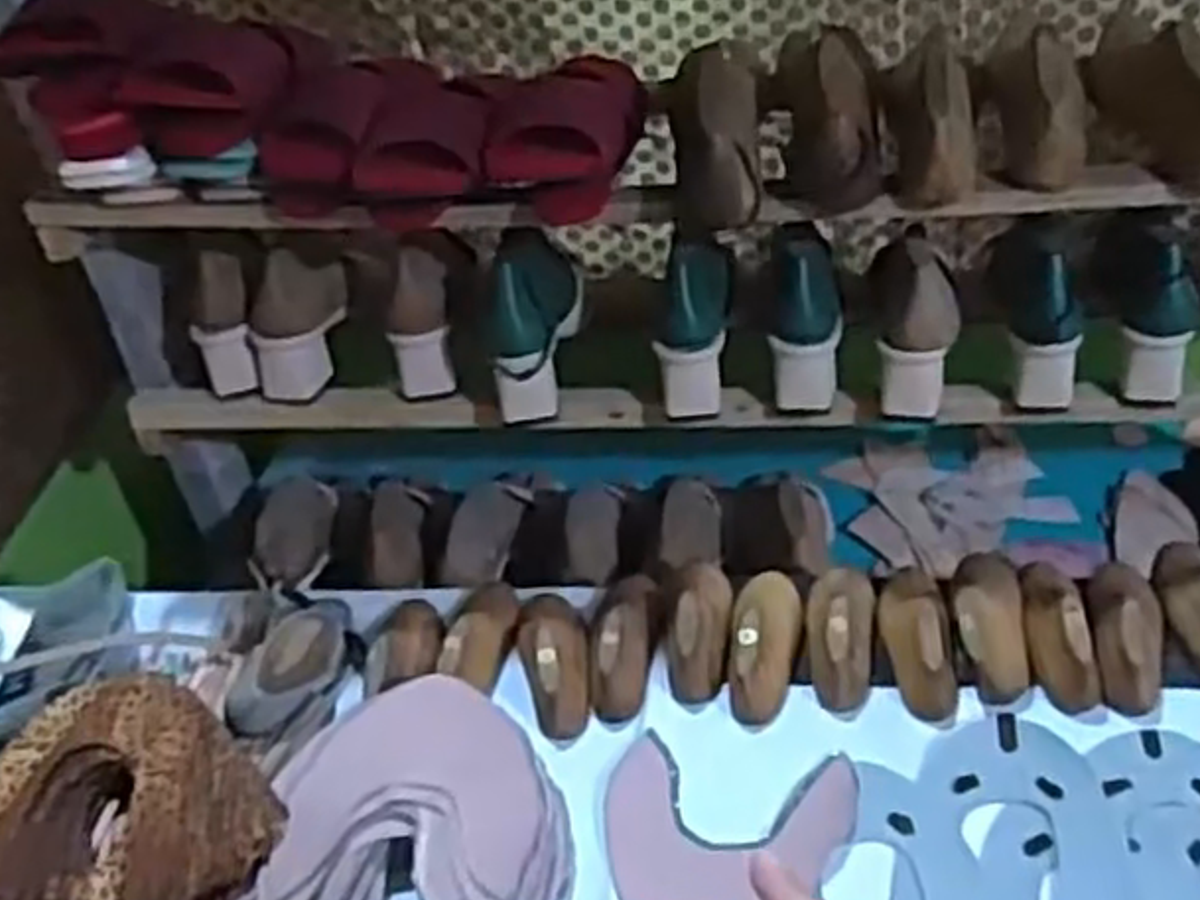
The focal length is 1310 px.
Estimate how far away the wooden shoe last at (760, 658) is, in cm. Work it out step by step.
Edges: (772, 571), (757, 726)
Actual size ≈ 11.7 cm
Apparent size = √((772 − 757)² + (726 − 571)²) = 156 px
Depth = focal length × actual size ÷ apparent size = 1310 × 11.7 ÷ 156 = 98.2 cm
